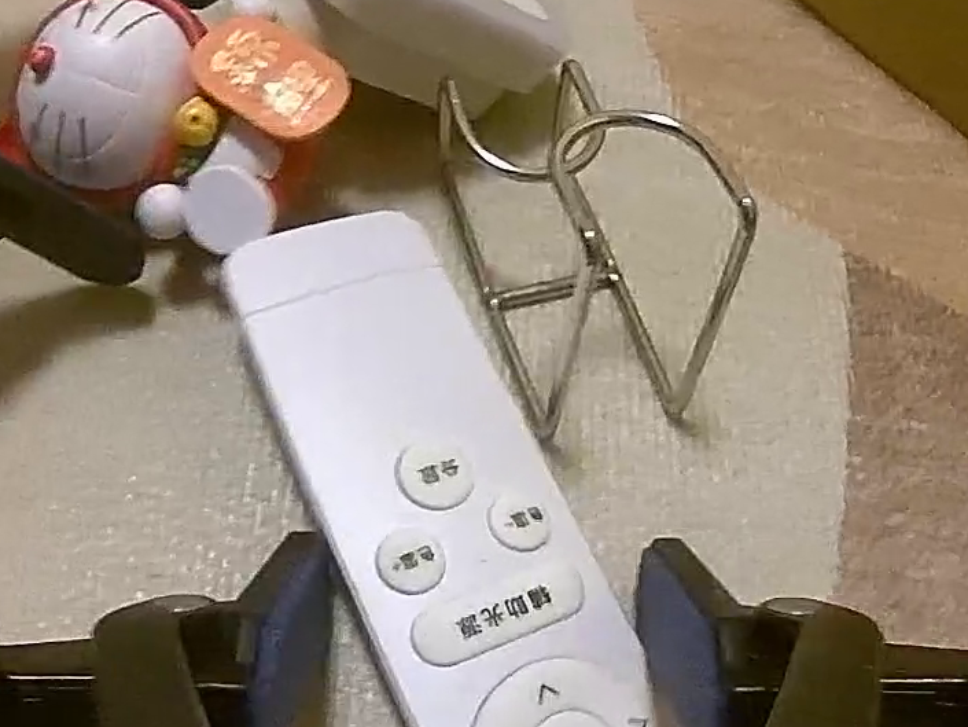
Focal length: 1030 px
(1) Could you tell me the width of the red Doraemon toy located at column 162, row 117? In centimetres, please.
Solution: 4.0 centimetres
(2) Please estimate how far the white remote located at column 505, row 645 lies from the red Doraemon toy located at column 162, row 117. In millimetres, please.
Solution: 110 millimetres
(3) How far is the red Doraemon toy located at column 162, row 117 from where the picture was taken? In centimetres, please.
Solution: 17.8 centimetres
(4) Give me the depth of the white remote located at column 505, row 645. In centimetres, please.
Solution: 13.6 centimetres
